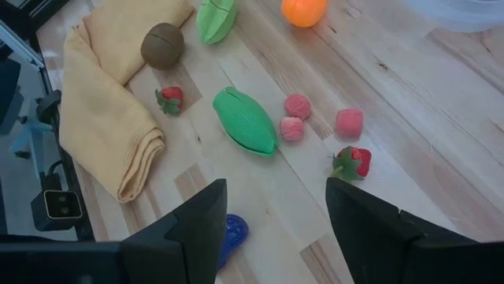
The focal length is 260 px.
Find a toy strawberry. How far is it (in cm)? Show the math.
Location: (168, 97)
Opposite edges: (168, 87), (168, 113)
Apparent span = 113 − 87 = 26 px
Physical span ≈ 3.3 cm
Distance = focal length × physical span ÷ apparent span = 260 × 3.3 ÷ 26 = 33.0 cm
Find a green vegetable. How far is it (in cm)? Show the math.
Location: (246, 121)
Opposite edges: (217, 94), (274, 150)
Apparent span = √((274 − 217)² + (150 − 94)²) = 80 px
Physical span ≈ 9.0 cm
Distance = focal length × physical span ÷ apparent span = 260 × 9.0 ÷ 80 = 29.2 cm
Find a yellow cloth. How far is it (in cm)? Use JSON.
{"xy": [111, 134], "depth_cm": 36.1}
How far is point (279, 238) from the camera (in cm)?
26.8
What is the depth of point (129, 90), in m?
0.397
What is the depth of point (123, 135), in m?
0.346
